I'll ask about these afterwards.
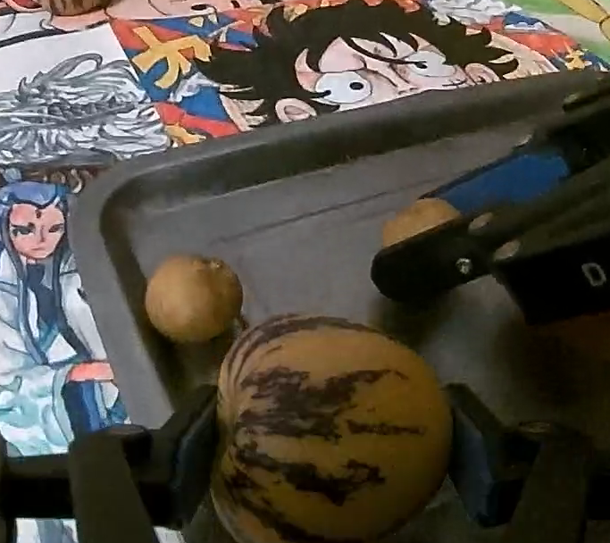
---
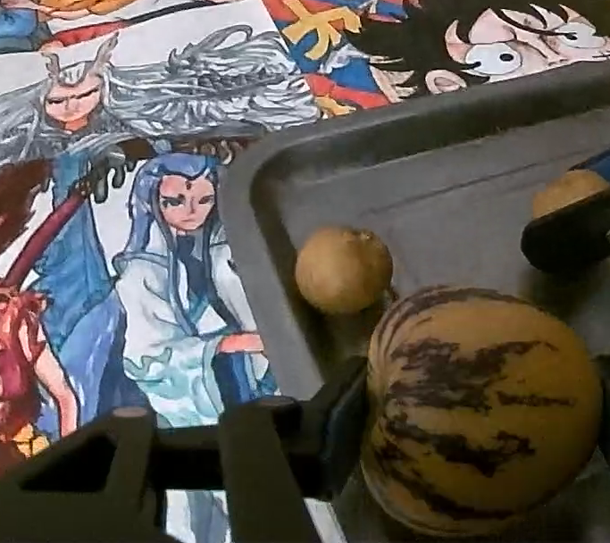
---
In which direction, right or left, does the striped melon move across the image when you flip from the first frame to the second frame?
Right
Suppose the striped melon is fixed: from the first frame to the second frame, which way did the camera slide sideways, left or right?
Left
